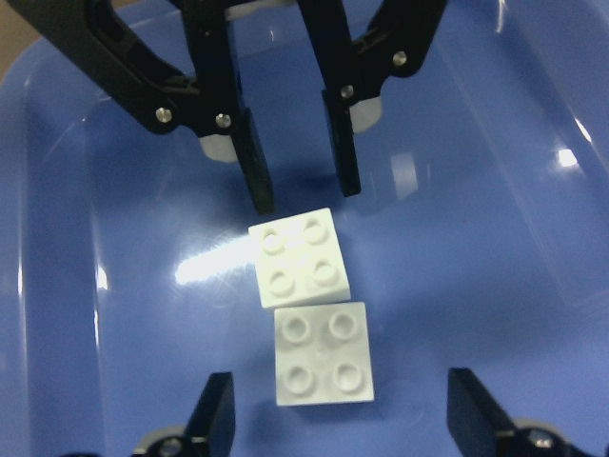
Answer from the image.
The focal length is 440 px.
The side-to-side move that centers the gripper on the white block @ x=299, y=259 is 1.4 cm to the left.
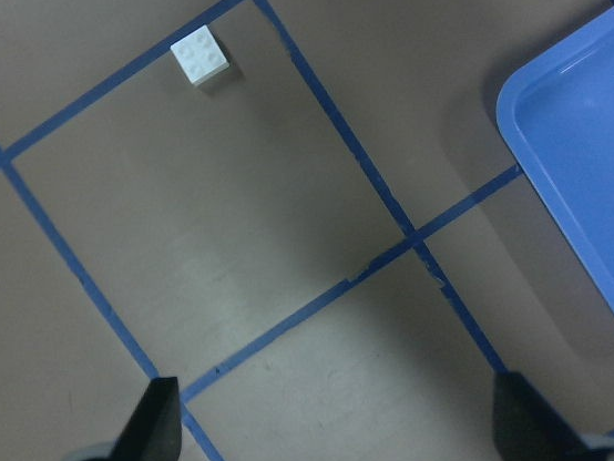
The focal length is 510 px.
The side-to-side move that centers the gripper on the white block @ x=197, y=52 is 8.5 cm to the left.
